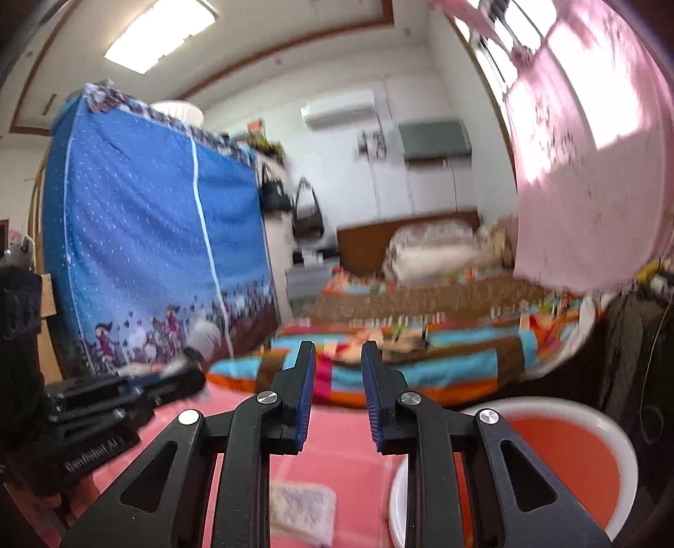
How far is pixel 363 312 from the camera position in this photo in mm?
1286

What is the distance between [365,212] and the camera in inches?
100.00

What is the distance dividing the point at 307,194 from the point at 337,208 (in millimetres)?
348

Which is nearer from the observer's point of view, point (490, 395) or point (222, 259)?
point (490, 395)

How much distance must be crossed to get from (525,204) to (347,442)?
1671mm

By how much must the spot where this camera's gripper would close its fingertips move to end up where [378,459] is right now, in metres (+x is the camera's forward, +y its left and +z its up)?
(0.099, -0.047, -0.155)

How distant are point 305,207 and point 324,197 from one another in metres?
0.23

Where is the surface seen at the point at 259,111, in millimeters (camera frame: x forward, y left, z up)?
(2647, 930, 2118)

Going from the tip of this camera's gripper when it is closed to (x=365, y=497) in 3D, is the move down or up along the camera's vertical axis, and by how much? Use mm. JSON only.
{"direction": "down", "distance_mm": 160}

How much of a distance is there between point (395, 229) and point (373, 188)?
0.50 meters

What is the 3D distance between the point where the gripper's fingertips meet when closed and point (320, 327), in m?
0.93

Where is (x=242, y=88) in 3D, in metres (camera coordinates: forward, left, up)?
(2.611, 1.225, 2.592)

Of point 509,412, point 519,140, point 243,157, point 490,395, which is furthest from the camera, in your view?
point 243,157

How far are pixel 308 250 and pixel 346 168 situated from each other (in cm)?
94.1

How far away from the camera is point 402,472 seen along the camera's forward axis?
0.661 feet

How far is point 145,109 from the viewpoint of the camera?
81.3 cm

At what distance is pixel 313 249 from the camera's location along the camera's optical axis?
8.733 ft

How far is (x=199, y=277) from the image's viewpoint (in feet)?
3.81

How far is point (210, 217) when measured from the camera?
4.305 feet

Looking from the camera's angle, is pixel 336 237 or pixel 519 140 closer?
pixel 519 140

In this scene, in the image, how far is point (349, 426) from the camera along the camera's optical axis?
0.29 meters

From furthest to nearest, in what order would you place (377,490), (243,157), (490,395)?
(243,157)
(490,395)
(377,490)

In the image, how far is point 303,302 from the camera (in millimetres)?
2256

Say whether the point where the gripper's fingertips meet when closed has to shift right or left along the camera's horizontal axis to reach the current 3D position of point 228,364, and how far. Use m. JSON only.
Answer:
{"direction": "left", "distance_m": 0.303}

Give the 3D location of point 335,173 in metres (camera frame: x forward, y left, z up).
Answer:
(2.548, -0.024, 1.126)

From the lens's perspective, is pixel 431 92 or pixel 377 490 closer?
pixel 377 490

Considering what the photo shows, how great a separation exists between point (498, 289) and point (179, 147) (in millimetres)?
1845
